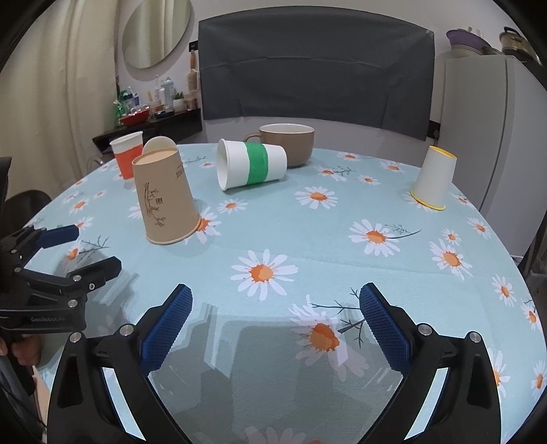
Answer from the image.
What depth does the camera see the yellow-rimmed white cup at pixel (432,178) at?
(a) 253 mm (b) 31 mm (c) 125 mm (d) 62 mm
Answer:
a
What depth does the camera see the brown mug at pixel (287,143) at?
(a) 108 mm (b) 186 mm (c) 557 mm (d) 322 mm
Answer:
d
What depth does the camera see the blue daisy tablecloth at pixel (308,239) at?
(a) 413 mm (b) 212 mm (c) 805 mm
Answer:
b
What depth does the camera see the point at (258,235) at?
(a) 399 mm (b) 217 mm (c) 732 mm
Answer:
b
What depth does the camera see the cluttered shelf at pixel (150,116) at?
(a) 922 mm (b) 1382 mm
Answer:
a
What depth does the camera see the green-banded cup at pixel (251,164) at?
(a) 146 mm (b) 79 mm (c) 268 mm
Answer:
c
